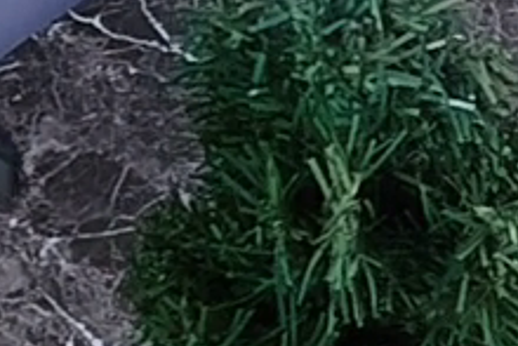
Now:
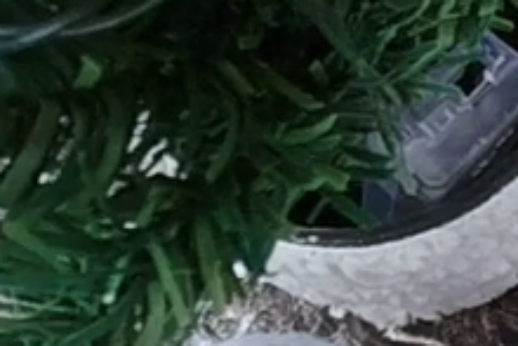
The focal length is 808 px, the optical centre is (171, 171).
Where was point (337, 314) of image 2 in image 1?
out of view
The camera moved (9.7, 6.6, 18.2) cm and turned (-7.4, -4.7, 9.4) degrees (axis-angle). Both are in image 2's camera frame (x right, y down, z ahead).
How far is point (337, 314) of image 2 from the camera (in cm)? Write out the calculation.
Same point in image 1: out of view, so can't triangulate
Depth by eye: about 21.5 cm
